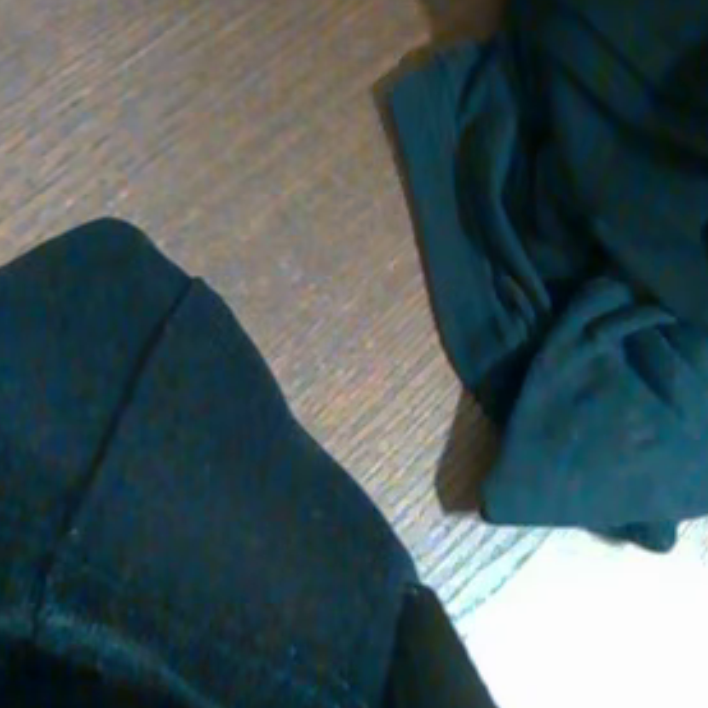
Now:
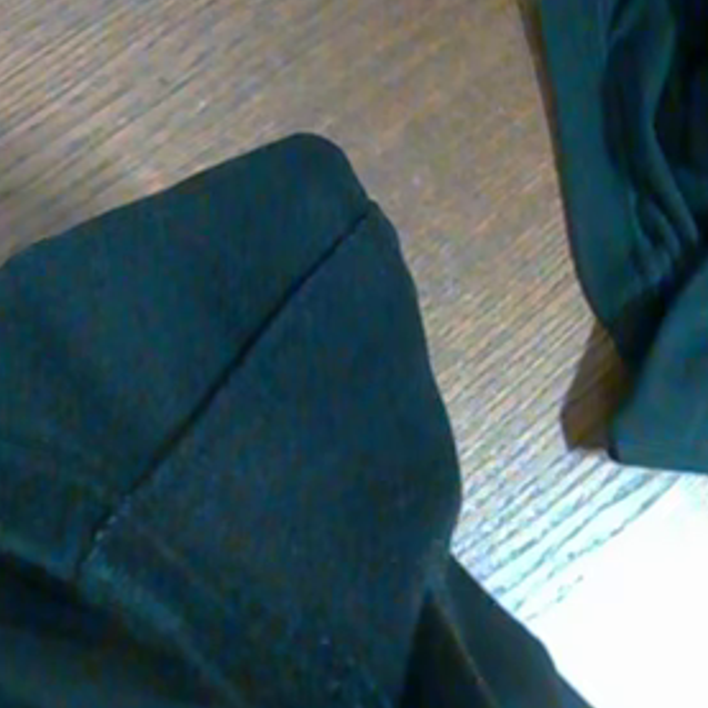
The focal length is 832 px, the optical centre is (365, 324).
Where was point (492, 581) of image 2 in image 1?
hidden
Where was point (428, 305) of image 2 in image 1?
[301, 383]
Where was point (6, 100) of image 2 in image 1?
out of view
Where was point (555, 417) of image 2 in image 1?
[430, 483]
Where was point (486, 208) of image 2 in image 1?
[352, 287]
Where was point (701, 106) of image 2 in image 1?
[545, 181]
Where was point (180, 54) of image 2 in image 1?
[45, 156]
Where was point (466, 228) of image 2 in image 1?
[334, 308]
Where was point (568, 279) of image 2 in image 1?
[434, 350]
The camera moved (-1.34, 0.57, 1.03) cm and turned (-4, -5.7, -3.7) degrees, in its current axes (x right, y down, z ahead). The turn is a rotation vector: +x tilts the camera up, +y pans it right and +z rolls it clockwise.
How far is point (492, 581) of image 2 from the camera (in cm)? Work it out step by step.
Match in image 1: hidden, so can't triangulate
Estimated depth: about 23.0 cm
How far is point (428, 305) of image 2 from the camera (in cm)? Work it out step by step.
Match in image 1: (301, 383)
Lens distortion: small
Without the rotation = (301, 383) rotated by (4, 5.7, 3.7) degrees = (382, 323)
Shift in x = 382 - 428 = -46 px
Pixels from centre = 382 - 365 = 17 px
Depth = (focal length * move right - pixels from centre * move ahead) / shift = (832 * (-1.34) - 17 * 1.03) / (-46) = (-1114.88 - 17.51) / (-46) = -1132.39 / (-46) = 24.6 cm
